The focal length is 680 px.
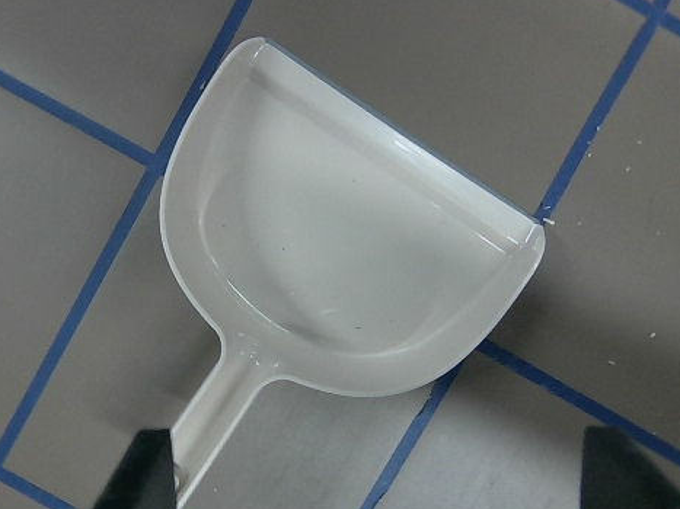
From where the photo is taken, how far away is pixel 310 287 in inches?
17.76

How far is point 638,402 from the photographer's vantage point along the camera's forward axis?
46.0cm

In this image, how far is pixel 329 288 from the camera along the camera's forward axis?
45.1 centimetres

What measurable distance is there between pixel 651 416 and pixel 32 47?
47.8 centimetres

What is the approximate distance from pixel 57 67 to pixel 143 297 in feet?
0.52

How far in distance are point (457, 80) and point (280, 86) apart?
115 millimetres

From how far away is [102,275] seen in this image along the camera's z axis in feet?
1.47

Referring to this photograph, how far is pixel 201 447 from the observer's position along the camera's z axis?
15.36 inches

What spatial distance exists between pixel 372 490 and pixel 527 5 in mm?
337

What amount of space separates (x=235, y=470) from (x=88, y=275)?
0.16 meters

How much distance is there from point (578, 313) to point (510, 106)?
0.14m

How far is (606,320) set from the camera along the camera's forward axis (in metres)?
0.46

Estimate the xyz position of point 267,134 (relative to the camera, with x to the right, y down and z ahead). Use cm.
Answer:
(-4.8, -7.8, 44.6)

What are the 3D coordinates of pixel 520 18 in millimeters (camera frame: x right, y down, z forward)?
(116, -152, 445)

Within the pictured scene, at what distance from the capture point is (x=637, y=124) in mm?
450

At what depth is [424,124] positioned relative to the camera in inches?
17.62

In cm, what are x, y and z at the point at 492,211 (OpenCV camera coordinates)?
(10.0, -2.8, 45.0)

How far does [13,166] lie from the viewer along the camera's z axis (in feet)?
1.46
